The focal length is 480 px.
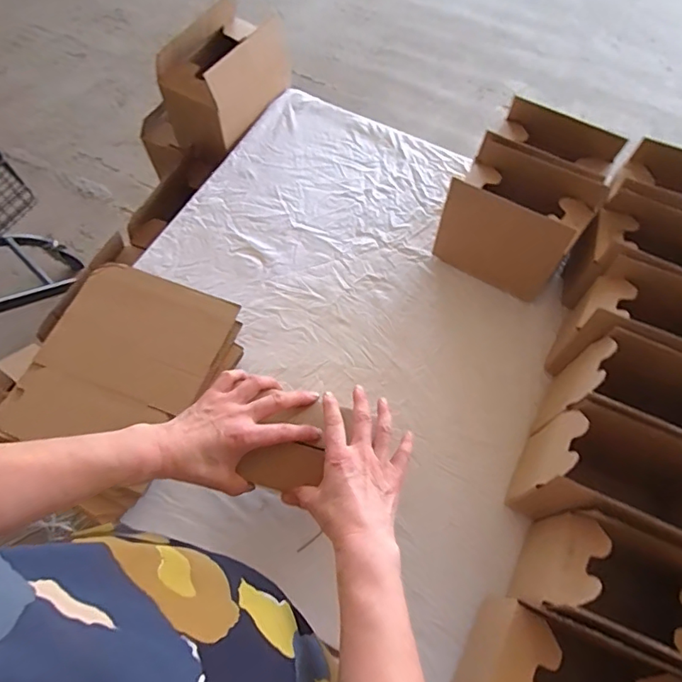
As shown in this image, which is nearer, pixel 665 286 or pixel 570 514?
pixel 570 514

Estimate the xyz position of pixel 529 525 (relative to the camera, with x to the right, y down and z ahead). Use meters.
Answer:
(0.259, 0.253, 0.661)

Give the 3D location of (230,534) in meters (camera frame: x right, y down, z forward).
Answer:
(-0.147, 0.258, 0.663)

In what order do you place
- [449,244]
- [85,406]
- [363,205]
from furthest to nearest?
1. [363,205]
2. [449,244]
3. [85,406]

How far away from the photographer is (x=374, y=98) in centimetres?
209.3

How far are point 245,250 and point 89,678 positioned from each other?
2.275 feet

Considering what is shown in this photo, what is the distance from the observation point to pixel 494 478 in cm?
68.8

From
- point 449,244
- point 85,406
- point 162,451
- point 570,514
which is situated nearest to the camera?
point 162,451

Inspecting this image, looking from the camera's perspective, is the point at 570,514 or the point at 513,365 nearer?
the point at 570,514

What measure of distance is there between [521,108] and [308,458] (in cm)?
63.0

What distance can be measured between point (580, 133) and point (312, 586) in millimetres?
766

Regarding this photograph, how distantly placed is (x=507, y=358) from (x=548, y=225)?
8.33 inches

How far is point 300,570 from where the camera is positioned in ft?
2.093

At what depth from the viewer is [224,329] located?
73.1 cm

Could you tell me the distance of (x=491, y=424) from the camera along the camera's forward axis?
2.348 feet

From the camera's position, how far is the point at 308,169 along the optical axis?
0.925 meters

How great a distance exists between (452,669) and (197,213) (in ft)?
2.620

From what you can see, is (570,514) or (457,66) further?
(457,66)

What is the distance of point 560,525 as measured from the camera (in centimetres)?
56.5

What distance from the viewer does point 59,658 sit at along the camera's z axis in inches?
8.96

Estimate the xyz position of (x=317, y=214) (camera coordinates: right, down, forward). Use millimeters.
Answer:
(-43, -233, 884)

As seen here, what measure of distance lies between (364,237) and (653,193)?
0.448 m

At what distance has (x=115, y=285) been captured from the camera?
76.8 cm
